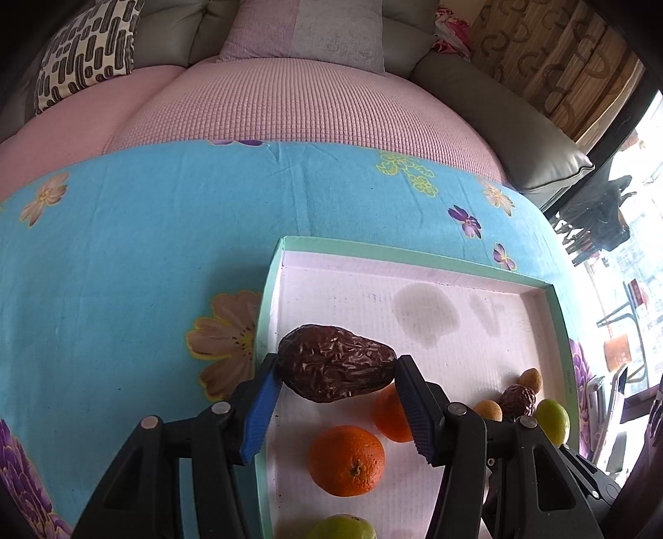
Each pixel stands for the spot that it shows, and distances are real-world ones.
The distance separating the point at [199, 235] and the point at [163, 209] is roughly 5 cm.
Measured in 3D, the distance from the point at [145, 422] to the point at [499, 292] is 28 cm.
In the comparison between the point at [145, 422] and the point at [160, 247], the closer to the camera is the point at [145, 422].
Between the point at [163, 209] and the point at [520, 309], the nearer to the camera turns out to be the point at [163, 209].
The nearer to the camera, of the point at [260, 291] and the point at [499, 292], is the point at [260, 291].
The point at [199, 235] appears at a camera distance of 16 cm.
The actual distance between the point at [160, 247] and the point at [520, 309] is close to 33 cm.
